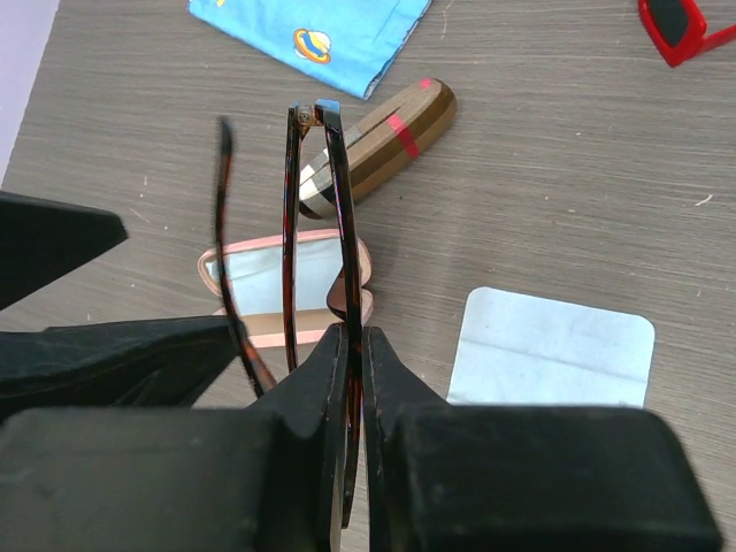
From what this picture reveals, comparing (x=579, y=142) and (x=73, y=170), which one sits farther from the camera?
(x=73, y=170)

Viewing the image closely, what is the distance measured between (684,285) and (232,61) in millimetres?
476

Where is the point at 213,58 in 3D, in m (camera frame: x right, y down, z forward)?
(-0.166, -0.249, 0.499)

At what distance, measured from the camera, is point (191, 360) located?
0.452 ft

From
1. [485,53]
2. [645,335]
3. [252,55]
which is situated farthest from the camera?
[252,55]

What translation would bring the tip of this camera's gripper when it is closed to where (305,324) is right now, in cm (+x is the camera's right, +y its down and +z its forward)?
(-4.4, 1.8, 22.4)

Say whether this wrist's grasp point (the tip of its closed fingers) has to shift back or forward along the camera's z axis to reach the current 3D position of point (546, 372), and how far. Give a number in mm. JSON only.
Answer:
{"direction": "forward", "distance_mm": 193}

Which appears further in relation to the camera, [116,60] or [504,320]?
[116,60]

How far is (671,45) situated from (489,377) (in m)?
0.286

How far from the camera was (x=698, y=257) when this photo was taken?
320 millimetres

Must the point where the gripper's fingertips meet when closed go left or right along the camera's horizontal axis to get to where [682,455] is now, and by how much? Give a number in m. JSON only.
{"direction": "right", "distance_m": 0.025}

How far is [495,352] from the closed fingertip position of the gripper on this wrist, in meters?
0.236

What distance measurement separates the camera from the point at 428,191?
39.4cm

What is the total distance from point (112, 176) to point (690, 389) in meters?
0.597

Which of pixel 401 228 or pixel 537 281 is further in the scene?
pixel 401 228

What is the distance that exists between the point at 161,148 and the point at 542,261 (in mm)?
419

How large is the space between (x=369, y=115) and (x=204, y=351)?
0.890 feet

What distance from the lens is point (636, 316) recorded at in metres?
0.327

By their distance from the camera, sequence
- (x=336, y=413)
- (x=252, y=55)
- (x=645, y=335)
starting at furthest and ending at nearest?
(x=252, y=55), (x=645, y=335), (x=336, y=413)

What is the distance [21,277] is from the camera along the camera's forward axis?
0.551 feet

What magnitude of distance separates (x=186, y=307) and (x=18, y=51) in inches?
19.15

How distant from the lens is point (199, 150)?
486mm

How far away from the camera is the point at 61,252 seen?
0.175 meters

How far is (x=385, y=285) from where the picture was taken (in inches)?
15.53

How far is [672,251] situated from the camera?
0.326 meters

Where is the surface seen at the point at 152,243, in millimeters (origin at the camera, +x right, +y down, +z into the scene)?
(-228, -41, 489)

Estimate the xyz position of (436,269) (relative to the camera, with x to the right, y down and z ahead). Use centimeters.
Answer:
(6.3, -1.0, 38.2)
